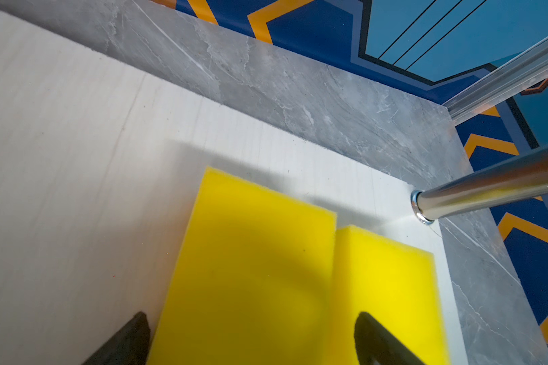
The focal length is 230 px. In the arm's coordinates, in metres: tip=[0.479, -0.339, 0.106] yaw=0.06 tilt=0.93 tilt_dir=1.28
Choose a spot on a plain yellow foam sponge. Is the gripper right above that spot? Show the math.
Plain yellow foam sponge: pixel (237, 347)
Where the gripper would land: (250, 328)
Error right in the picture ~ -0.009 m
Error up in the picture ~ -0.004 m
Picture right, in the arm's axes = (cos(yaw), sin(yaw)) = (cos(0.06), sin(0.06)) = (0.998, 0.060)
Picture up, in the arm's axes = (-sin(yaw), cos(yaw)) = (-0.060, 0.998)
Move = error right * picture right + error up * picture up = -0.009 * (0.998, 0.060) + (-0.004) * (-0.060, 0.998) = (-0.009, -0.005) m
New position = tip + move = (0.479, -0.339) + (-0.009, -0.005) = (0.470, -0.344) m
Length of the move = sqrt((-0.009)**2 + (-0.005)**2) = 0.010 m
Lined up (within 0.02 m)? 0.010 < 0.02, so yes
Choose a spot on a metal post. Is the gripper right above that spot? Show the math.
Metal post: pixel (479, 195)
Where the gripper would land: (250, 328)
Error right in the picture ~ 0.176 m
Error up in the picture ~ 0.076 m
Picture right, in the arm's axes = (cos(yaw), sin(yaw)) = (cos(0.06), sin(0.06)) = (0.998, 0.060)
Picture up, in the arm's axes = (-sin(yaw), cos(yaw)) = (-0.060, 0.998)
Move = error right * picture right + error up * picture up = 0.176 * (0.998, 0.060) + 0.076 * (-0.060, 0.998) = (0.171, 0.086) m
New position = tip + move = (0.479, -0.339) + (0.171, 0.086) = (0.650, -0.253) m
Length of the move = sqrt(0.171**2 + 0.086**2) = 0.191 m
Lined up (within 0.02 m)? 0.191 >= 0.02, so no
